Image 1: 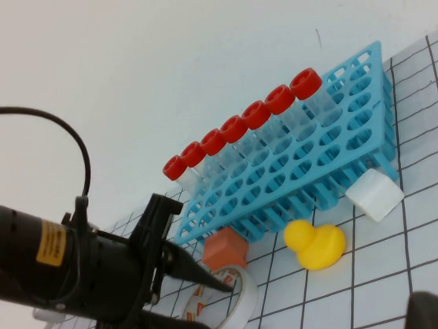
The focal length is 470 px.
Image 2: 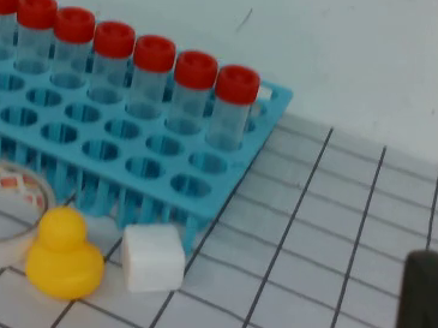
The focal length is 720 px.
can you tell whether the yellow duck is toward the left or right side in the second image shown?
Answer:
left
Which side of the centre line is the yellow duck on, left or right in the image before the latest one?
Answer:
right
